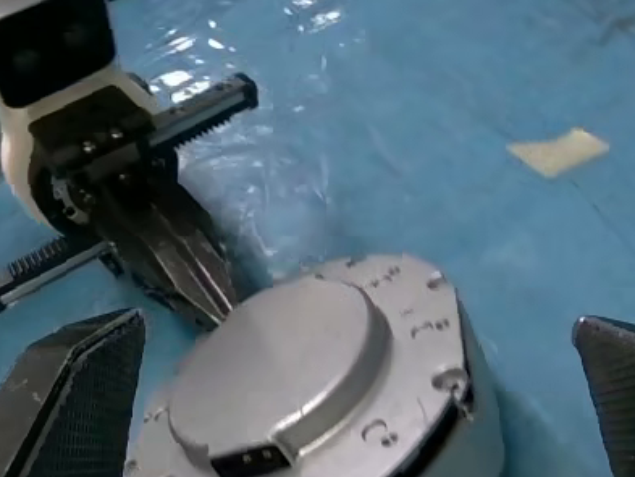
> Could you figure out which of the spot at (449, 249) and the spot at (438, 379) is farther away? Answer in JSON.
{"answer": "spot at (449, 249)"}
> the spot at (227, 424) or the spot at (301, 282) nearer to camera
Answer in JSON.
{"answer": "spot at (227, 424)"}
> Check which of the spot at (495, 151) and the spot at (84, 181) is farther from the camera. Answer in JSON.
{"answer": "spot at (495, 151)"}
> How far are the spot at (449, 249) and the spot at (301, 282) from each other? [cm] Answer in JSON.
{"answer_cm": 7.6}
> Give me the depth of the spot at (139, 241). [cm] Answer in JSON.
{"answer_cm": 20.3}
